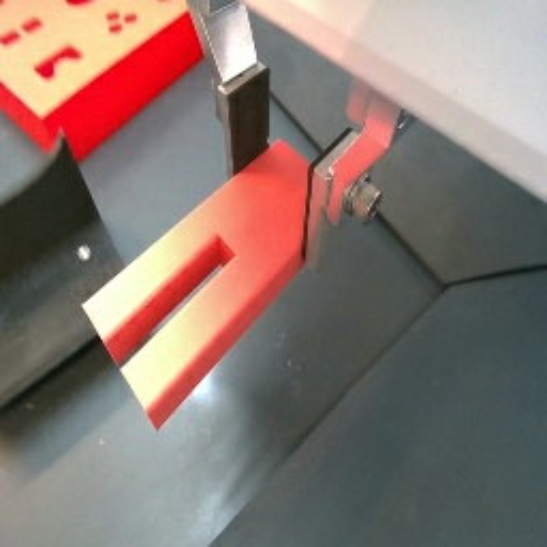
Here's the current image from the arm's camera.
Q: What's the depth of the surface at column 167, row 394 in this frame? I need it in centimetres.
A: about 10.9 centimetres
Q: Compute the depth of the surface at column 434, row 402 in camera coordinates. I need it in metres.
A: about 0.188 metres
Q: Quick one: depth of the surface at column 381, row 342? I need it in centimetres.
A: about 25.4 centimetres
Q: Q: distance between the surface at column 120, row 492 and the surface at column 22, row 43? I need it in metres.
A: about 0.342 metres
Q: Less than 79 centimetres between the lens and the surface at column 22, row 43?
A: yep
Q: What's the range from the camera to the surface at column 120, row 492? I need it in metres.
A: about 0.208 metres
